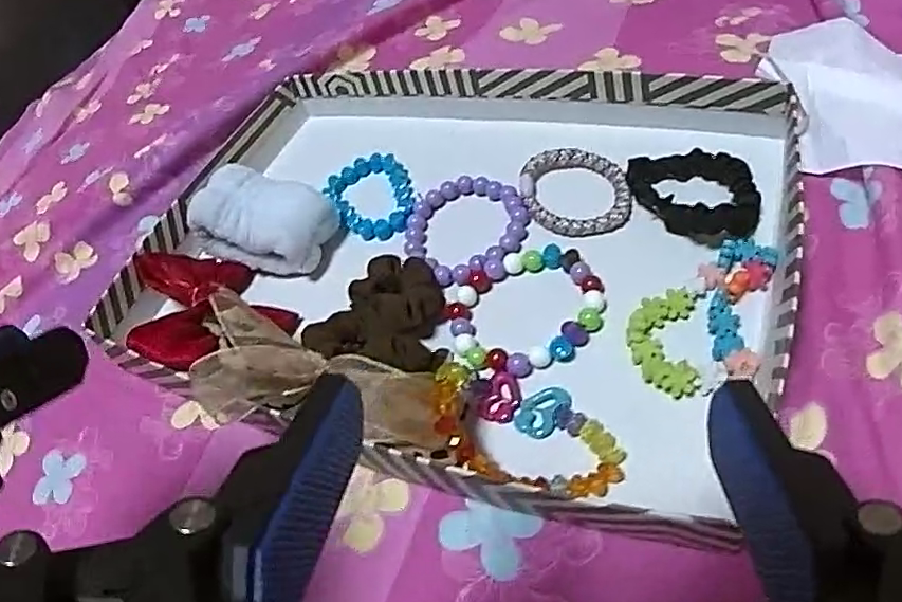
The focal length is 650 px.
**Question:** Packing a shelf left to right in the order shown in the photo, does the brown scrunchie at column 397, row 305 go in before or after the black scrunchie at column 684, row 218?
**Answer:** before

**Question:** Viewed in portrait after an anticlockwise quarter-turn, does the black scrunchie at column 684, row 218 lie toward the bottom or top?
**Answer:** top

